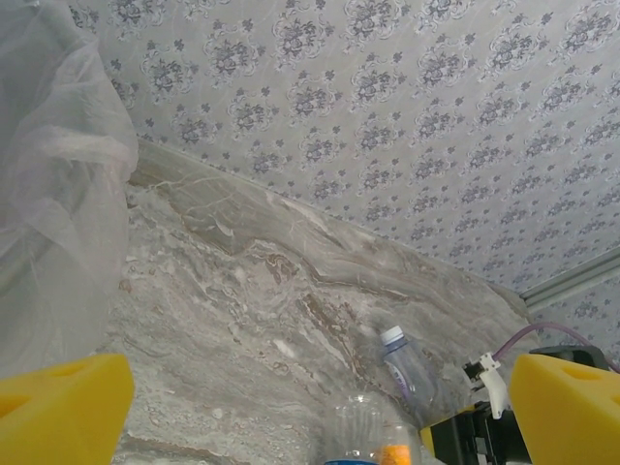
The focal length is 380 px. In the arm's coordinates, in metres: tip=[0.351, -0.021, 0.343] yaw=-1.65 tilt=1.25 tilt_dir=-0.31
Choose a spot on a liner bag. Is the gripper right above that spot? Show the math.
Liner bag: pixel (58, 194)
Going straight down, the gripper lands: below the picture
Gap right in the picture ≈ -0.078 m
Gap up in the picture ≈ 0.061 m
Picture right, in the arm's axes = (cos(yaw), sin(yaw)) = (cos(-1.65), sin(-1.65)) = (-0.079, -0.997)
Picture up, in the arm's axes = (-sin(yaw), cos(yaw)) = (0.997, -0.079)
Move = gap right × picture right + gap up × picture up = -0.078 × (-0.079, -0.997) + 0.061 × (0.997, -0.079) = (0.067, 0.073) m
Target = tip + move = (0.351, -0.021) + (0.067, 0.073) = (0.418, 0.052) m
Distance to move = √(0.067² + 0.073²) = 0.099 m
Lined up (within 0.02 m)? 0.099 ≥ 0.02, so no
